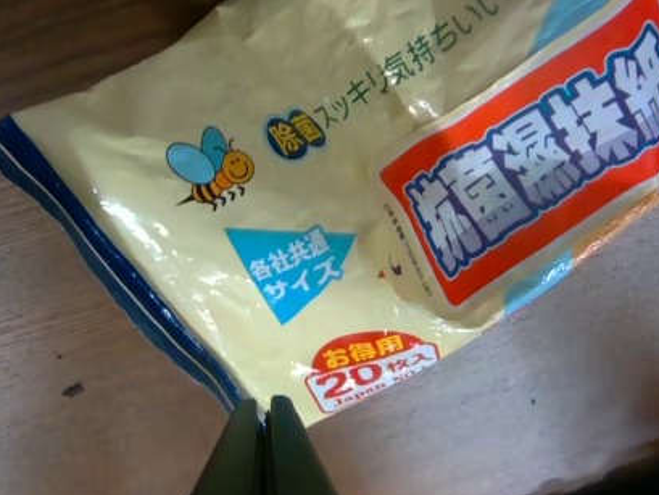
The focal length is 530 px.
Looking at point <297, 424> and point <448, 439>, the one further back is point <448, 439>.
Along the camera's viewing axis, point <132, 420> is 0.210 metres out.
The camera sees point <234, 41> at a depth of 0.127 metres.
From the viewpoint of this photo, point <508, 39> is 0.128 metres away.
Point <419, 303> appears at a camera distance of 0.138 metres.
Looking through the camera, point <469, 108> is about 0.137 metres away.
